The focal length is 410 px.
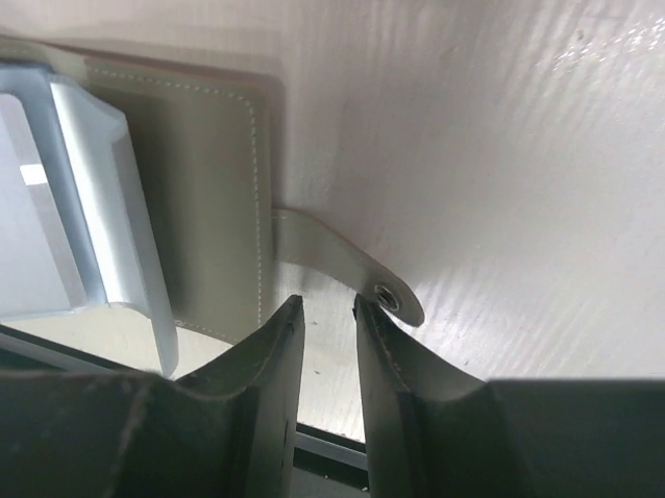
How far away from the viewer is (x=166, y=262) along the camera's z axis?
0.524 ft

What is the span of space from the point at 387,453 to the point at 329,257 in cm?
7.8

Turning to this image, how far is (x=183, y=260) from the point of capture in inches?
6.19

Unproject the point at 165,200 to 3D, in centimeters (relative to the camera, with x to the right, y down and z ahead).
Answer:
(-6.0, -1.7, 14.5)

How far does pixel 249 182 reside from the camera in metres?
0.134

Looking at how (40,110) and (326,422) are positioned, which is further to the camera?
(326,422)

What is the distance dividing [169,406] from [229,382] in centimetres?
3.5

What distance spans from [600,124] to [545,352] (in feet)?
0.267

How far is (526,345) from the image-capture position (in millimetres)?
147

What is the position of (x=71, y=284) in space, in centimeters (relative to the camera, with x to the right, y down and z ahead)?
(-9.7, 1.3, 15.0)

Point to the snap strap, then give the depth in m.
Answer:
(348, 268), 0.142 m

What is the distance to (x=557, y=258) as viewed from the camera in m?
0.128

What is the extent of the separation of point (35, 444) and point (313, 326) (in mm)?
135

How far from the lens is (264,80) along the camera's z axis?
11.9cm

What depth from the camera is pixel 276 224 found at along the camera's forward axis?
0.141 metres

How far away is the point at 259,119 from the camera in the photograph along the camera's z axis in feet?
0.404

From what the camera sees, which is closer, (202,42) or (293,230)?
(202,42)

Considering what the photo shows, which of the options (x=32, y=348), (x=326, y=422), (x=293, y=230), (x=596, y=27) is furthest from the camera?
(x=32, y=348)
